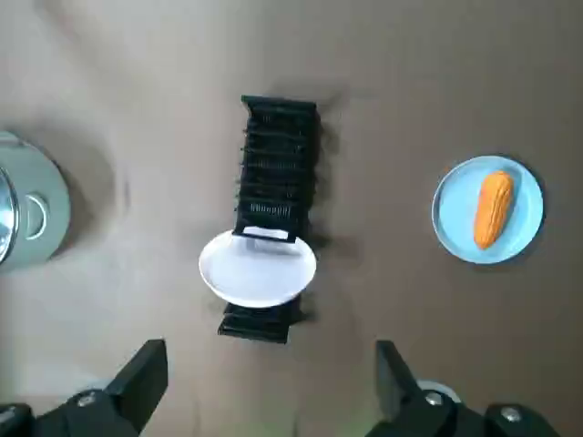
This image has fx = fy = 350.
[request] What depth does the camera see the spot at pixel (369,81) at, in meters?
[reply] 0.607 meters
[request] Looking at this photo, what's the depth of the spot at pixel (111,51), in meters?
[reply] 0.632 meters
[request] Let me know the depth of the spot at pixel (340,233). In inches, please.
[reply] 25.2 inches
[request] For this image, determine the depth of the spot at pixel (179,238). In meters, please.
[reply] 0.664 meters
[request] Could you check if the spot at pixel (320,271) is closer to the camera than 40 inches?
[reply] yep
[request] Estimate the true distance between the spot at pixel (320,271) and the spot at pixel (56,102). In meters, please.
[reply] 0.581 meters
